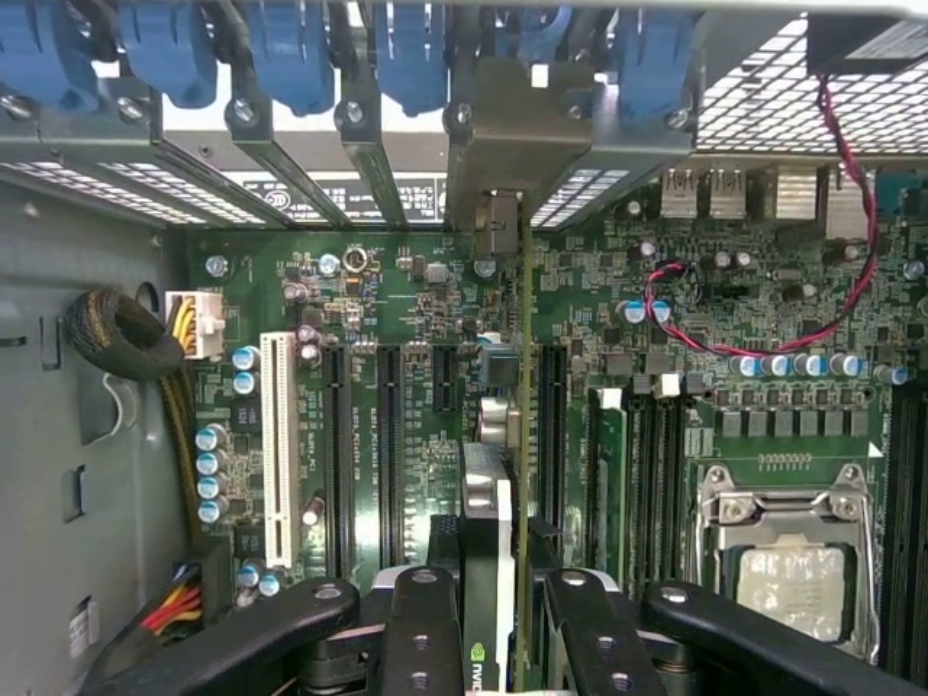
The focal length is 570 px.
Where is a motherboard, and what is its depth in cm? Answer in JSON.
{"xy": [730, 474], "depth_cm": 22.6}
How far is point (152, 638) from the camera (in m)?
0.173
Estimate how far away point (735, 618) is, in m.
0.091
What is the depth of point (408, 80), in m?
0.097
